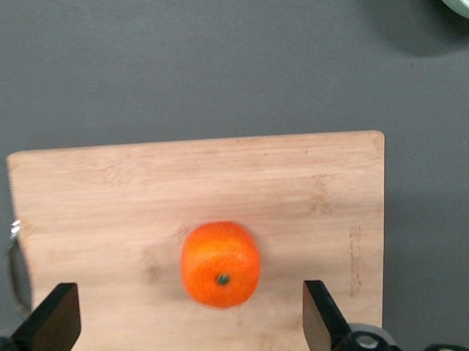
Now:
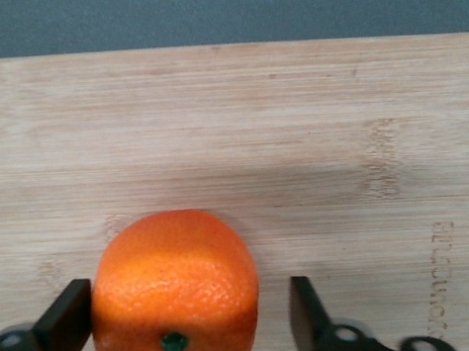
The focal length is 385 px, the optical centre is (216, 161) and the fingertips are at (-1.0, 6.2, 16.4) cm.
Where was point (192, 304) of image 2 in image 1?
[231, 262]
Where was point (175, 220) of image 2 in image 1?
[219, 226]
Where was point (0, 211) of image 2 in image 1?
[123, 223]
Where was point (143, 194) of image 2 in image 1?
[199, 213]
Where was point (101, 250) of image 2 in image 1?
[176, 243]
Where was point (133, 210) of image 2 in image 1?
[193, 221]
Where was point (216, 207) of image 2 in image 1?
[237, 219]
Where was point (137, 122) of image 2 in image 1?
[197, 177]
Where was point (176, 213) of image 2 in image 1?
[218, 222]
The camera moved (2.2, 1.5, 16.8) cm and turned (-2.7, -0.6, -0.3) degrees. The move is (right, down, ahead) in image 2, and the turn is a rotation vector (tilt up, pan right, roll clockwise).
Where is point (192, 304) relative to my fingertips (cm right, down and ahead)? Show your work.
Same point in image 1: (231, 262)
Lens distortion: small
Corrected for the turn = (231, 262) rotated by (2.7, 0.6, 0.3) degrees = (234, 243)
Disparity in y = 243 - 304 = -61 px
Pixels from centre = 243 - 161 = 82 px
Depth = (focal length * move down - pixels from centre * move ahead) / disparity = (385 * 1.5 - 82 * 16.8) / (-61) = (577.5 - 1377.6) / (-61) = -800.1 / (-61) = 13.1 cm
Right of the camera = (x - centre x) * depth / focal length = (192 - 216) * 13.1 / 385 = -0.8 cm
Down from the camera = (y - centre y) * depth / focal length = (304 - 161) * 13.1 / 385 = 4.9 cm
From the fingertips = (right, down, depth) - fingertips = (-0.8, 4.9, 13.1) - (-1.0, 6.2, 16.4) = (0.2, -1.3, -3.3) cm
Would closing now pinch that exact spot? maybe
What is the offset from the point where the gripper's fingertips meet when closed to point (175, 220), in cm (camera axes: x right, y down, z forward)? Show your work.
Same point in image 1: (219, 226)
Lens distortion: small
Corrected for the turn = (219, 226) rotated by (2.7, 0.6, 0.3) degrees = (223, 208)
Disparity in x = 223 - 175 = 48 px
Pixels from centre = 223 - 216 = 7 px
Depth = (focal length * move right - pixels from centre * move ahead) / disparity = (385 * 2.2 - 7 * 16.8) / 48 = (847 - 117.6) / 48 = 729.4 / 48 = 15.2 cm
Right of the camera = (x - centre x) * depth / focal length = (175 - 216) * 15.2 / 385 = -1.6 cm
Down from the camera = (y - centre y) * depth / focal length = (220 - 161) * 15.2 / 385 = 2.3 cm
From the fingertips = (right, down, depth) - fingertips = (-1.6, 2.3, 15.2) - (-1.0, 6.2, 16.4) = (-0.6, -3.9, -1.2) cm
Would closing now pinch that exact spot? no
